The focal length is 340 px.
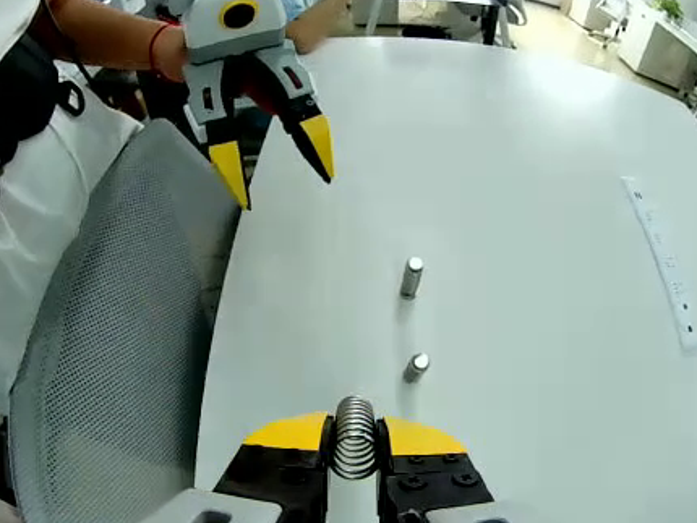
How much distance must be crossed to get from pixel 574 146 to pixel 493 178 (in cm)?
20.4

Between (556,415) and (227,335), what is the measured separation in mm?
335

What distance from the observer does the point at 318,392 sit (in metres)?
0.294

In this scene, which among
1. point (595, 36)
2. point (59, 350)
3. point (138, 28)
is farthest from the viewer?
point (595, 36)

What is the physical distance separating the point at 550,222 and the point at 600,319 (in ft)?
0.455

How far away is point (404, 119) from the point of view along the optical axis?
492 millimetres

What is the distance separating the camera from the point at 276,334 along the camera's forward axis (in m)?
0.325

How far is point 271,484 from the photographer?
2.60 inches

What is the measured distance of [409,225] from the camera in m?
0.386

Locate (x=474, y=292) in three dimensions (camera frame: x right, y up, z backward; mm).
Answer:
(130, -32, -339)

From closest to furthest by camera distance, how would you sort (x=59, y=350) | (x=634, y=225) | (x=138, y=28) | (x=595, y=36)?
(x=59, y=350) → (x=138, y=28) → (x=634, y=225) → (x=595, y=36)

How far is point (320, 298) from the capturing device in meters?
0.344

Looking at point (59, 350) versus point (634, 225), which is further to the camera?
point (634, 225)

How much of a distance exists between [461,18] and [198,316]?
2.793 m

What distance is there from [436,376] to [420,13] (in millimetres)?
2980

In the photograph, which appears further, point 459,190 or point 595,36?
point 595,36

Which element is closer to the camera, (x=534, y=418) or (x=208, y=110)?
(x=208, y=110)

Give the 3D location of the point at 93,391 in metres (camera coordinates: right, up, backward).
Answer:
(-0.223, -0.115, -0.225)

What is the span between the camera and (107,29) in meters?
0.226

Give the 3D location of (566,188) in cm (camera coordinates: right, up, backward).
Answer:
(31.0, 10.2, -41.2)

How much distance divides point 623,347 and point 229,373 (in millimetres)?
426

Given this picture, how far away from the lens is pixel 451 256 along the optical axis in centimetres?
36.3

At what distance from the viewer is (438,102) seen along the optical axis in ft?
1.691
